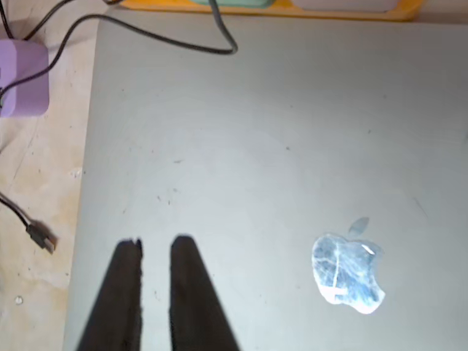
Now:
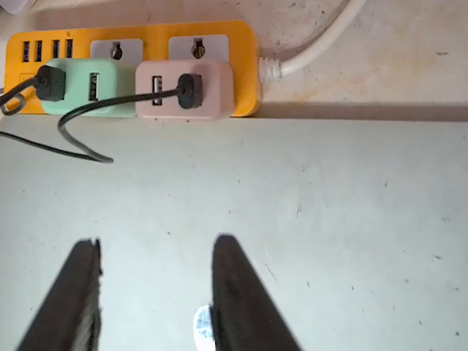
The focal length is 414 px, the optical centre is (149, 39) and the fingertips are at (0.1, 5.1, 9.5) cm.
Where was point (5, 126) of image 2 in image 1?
[110, 13]
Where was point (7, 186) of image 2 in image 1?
[105, 84]
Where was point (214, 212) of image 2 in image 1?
[349, 130]
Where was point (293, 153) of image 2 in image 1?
[466, 67]
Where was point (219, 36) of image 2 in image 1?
out of view
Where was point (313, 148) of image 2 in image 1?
out of view
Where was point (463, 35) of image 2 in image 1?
out of view
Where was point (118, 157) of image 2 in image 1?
[242, 50]
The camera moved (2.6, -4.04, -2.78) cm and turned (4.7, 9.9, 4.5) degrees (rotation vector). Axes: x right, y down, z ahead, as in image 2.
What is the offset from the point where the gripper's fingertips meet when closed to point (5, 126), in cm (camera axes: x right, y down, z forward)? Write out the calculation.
Same point in image 1: (110, 13)
Lens distortion: small, but non-square pixels can throw off triangulation
Estimated depth ~ 28.4 cm
Right of the camera ~ -9.9 cm
Down from the camera ~ 5.6 cm
Offset = (right, down, depth) - fingertips = (-9.9, 5.6, 28.4) - (0.1, 5.1, 9.5) = (-10.0, 0.5, 18.9) cm
If I closed now, would that point be between the fingertips? no
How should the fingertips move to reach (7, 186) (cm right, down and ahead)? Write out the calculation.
Same point in image 1: (105, 84)
Lens distortion: small, but non-square pixels can throw off triangulation
Estimated depth ~ 27.6 cm
Right of the camera ~ -9.5 cm
Down from the camera ~ 9.2 cm
Offset = (right, down, depth) - fingertips = (-9.5, 9.2, 27.6) - (0.1, 5.1, 9.5) = (-9.6, 4.1, 18.1) cm
If I closed now, would that point be between the fingertips? no
